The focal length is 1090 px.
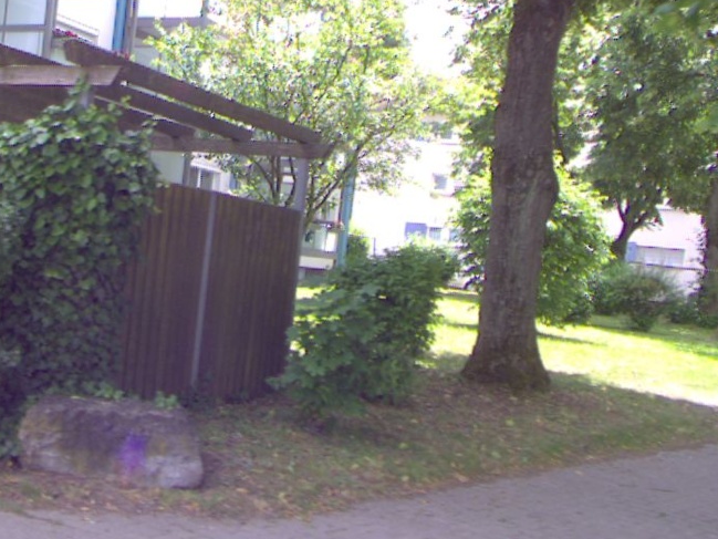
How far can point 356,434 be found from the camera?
8052mm

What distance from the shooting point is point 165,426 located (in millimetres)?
6010

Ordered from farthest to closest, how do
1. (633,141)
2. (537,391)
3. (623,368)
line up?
(633,141), (623,368), (537,391)

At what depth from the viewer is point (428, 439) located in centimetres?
845

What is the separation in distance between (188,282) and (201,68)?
20580 mm

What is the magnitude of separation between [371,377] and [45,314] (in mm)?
2491

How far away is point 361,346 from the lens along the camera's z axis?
7.96 metres

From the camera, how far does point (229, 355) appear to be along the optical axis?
28.1 ft

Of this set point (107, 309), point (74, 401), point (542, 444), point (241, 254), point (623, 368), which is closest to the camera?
point (74, 401)

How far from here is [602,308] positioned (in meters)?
31.3

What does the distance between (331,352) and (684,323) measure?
29.5m

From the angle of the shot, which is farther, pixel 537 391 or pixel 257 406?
pixel 537 391

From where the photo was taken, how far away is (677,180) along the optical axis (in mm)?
45704

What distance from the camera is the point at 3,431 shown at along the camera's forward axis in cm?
600

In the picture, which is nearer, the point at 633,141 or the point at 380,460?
the point at 380,460

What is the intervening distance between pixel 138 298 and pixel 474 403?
4307 mm

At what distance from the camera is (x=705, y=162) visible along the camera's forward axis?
38.9 m

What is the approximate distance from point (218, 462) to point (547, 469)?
2887 millimetres

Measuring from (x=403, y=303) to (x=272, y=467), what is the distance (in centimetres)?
300

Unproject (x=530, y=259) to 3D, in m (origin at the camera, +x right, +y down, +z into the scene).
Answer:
(1.63, -0.10, 11.38)

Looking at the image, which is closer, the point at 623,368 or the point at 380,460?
the point at 380,460

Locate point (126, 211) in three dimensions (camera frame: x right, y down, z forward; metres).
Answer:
(-1.41, -0.34, 6.48)

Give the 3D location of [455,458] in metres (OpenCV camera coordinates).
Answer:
(0.63, 1.27, 7.95)
